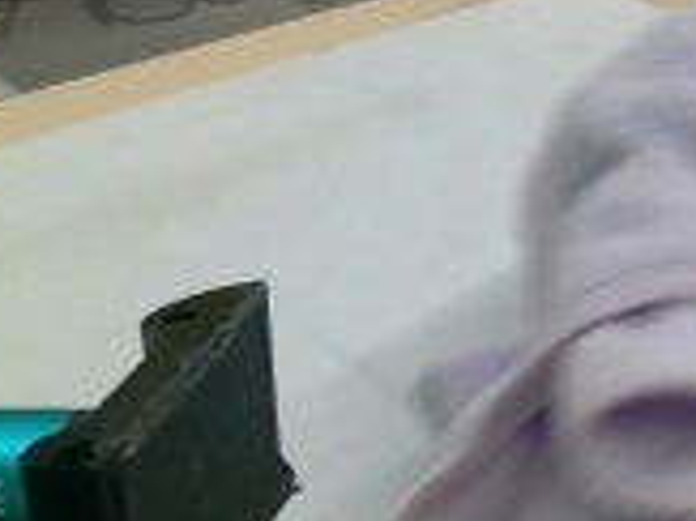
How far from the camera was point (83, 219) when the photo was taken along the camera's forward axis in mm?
325

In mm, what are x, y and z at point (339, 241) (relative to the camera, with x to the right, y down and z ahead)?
(-2, -6, 317)

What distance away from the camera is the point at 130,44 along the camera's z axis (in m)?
2.02

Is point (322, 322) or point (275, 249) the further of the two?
point (275, 249)

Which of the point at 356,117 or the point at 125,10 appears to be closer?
the point at 356,117

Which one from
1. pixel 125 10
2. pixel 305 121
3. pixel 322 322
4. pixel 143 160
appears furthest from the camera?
pixel 125 10

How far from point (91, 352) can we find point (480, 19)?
0.982 feet

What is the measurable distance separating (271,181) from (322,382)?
10.9 cm

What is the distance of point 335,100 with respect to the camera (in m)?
0.40

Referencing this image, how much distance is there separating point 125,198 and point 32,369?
0.285 feet

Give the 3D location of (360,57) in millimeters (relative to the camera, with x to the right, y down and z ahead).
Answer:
(7, -94, 440)

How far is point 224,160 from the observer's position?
1.177ft

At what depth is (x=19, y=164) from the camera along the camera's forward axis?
13.88 inches

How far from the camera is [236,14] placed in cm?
217.1

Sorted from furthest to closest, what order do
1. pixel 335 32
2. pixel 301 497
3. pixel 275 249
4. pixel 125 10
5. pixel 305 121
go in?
pixel 125 10 → pixel 335 32 → pixel 305 121 → pixel 275 249 → pixel 301 497

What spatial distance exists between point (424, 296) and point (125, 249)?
97 mm

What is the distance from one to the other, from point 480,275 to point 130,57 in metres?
1.78

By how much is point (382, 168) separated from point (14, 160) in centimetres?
13.0

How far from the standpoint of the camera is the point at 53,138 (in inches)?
14.52

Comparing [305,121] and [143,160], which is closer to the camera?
[143,160]

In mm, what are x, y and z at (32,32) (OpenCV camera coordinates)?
(-634, -465, 2045)

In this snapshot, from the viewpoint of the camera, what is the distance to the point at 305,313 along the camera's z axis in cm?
28.5

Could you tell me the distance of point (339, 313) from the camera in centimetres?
28.6
